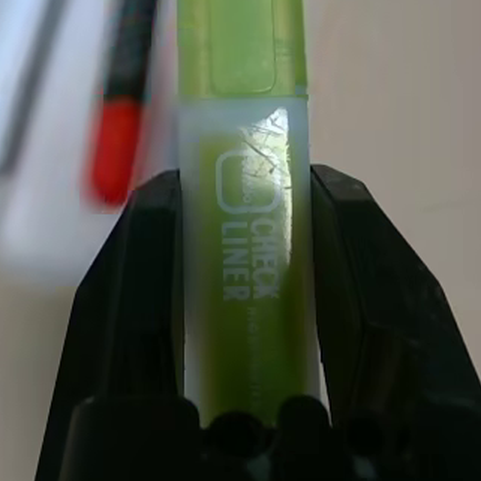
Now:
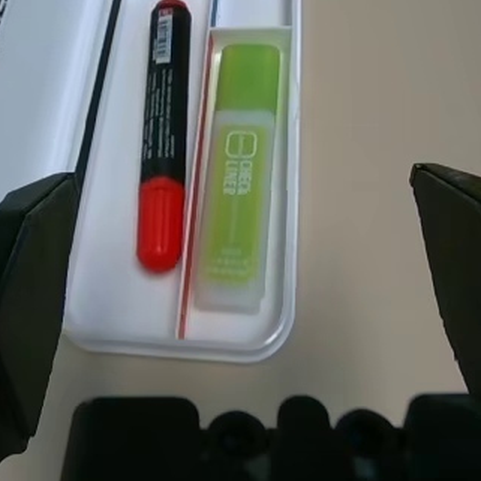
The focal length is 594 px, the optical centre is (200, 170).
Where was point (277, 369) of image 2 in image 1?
hidden
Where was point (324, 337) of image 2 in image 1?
hidden
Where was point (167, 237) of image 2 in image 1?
[117, 166]
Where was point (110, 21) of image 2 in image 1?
out of view
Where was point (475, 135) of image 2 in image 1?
[480, 87]
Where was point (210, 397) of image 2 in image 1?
hidden
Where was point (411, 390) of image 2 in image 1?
hidden
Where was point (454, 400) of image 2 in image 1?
on the gripper
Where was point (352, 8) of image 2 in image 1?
out of view
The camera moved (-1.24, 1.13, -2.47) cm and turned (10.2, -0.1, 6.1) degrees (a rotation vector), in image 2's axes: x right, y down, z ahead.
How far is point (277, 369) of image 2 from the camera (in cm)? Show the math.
Match in image 1: hidden, so can't triangulate
Depth by eye ≈ 19.8 cm
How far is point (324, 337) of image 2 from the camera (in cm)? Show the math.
Match in image 1: hidden, so can't triangulate
Depth by eye ≈ 20.1 cm
